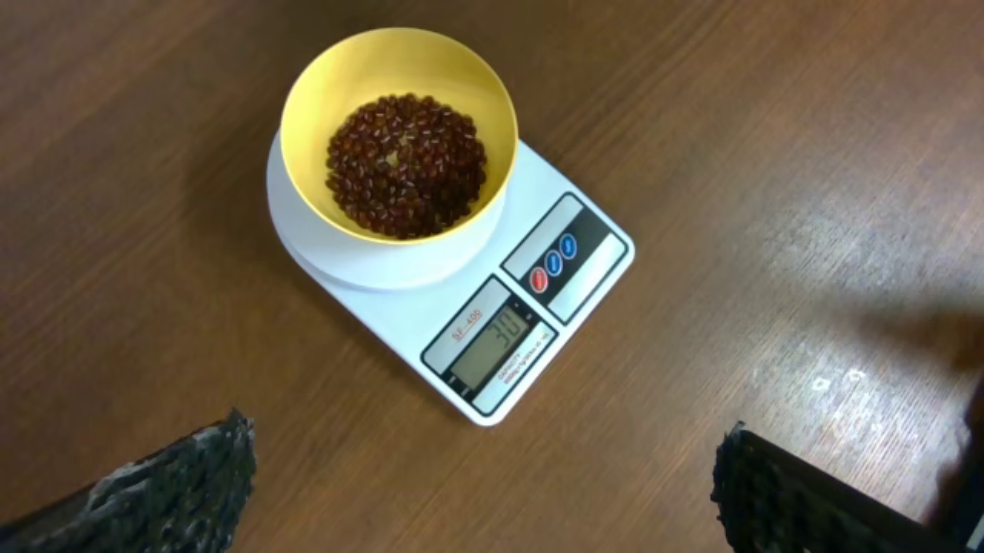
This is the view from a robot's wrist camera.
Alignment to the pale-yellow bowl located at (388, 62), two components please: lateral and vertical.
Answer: 5.9 cm to the left, 5.8 cm up
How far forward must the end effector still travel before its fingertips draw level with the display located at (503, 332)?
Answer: 18.8 cm
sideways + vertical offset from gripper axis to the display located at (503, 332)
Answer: 0.7 cm to the right, 9.2 cm down
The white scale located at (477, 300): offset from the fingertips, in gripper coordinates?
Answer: 0.9 cm to the left, 7.4 cm down, 19.6 cm forward
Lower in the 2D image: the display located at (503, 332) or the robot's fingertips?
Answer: the robot's fingertips
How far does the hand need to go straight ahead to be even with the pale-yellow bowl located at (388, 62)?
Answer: 23.5 cm
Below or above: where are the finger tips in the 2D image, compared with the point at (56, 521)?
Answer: above
